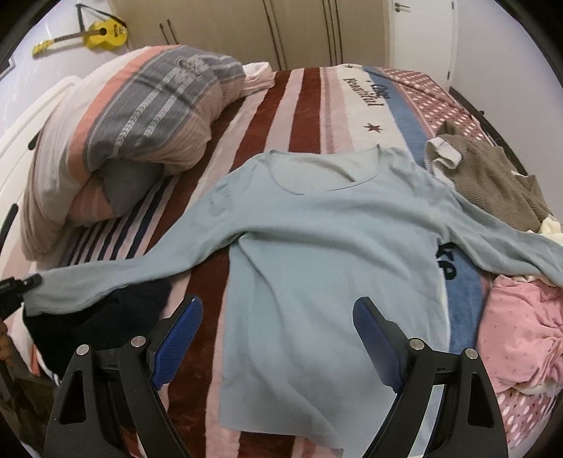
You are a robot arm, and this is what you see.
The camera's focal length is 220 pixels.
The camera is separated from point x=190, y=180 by 503 millimetres.
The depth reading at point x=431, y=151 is 329 millimetres.
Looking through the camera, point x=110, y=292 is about 271 millimetres away.
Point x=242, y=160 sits 488 millimetres from the camera.
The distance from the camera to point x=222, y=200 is 413 millimetres.
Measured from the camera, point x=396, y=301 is 260 millimetres away.
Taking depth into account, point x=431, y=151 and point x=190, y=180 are 561 millimetres apart.
